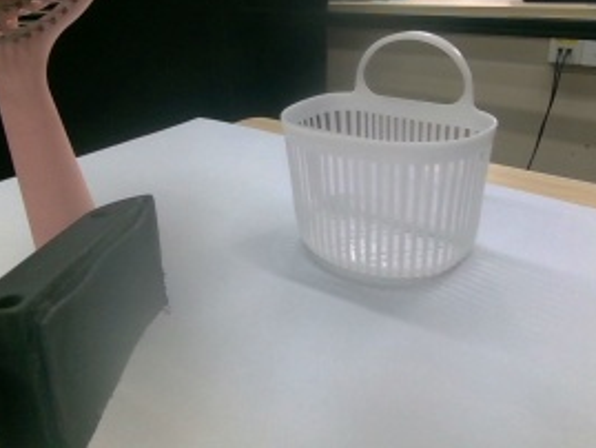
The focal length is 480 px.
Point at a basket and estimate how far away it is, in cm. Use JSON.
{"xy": [386, 154], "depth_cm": 26.2}
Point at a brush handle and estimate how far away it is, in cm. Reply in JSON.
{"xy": [56, 196], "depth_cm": 17.8}
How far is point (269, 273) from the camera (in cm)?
31.6
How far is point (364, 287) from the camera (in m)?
0.30
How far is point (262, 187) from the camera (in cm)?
44.4
